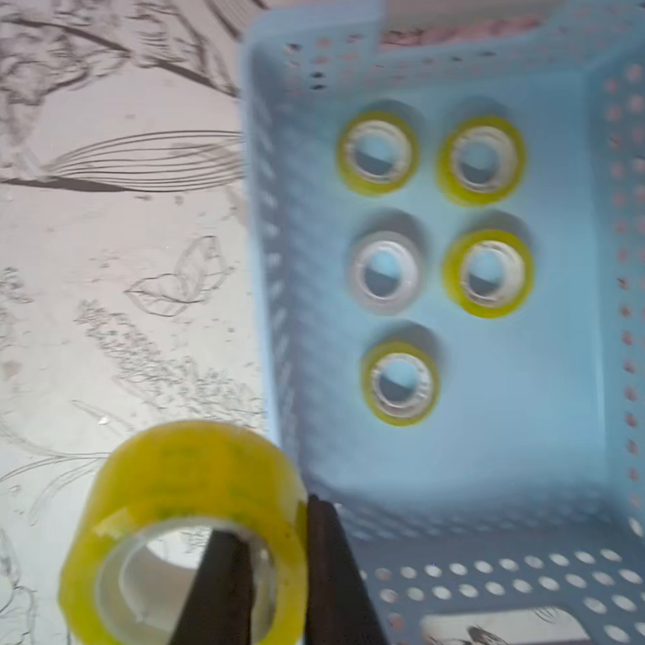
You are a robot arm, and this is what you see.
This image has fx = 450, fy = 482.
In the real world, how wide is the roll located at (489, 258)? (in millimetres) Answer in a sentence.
The real-world width of the roll located at (489, 258) is close to 51 mm.

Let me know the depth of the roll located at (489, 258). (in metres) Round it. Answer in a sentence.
The roll located at (489, 258) appears at a camera distance of 0.28 m.

